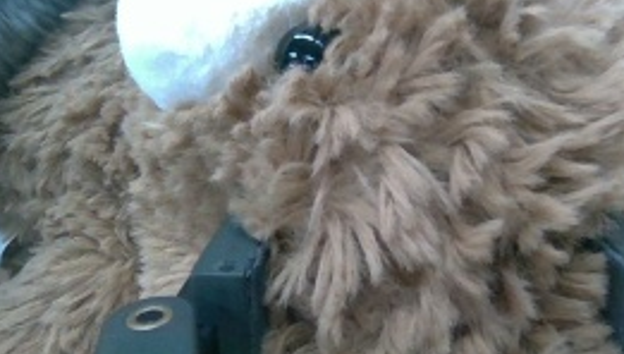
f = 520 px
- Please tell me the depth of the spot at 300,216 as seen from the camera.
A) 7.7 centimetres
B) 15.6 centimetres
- A)
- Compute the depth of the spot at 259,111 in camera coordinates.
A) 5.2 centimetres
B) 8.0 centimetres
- B)
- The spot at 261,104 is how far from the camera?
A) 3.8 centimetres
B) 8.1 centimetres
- B)
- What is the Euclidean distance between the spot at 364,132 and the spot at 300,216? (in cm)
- 1.5 centimetres
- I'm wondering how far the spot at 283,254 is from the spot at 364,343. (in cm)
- 1.8 centimetres
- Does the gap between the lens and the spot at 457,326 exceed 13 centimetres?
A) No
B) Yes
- A)
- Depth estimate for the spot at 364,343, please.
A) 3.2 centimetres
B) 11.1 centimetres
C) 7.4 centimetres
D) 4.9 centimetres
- C)
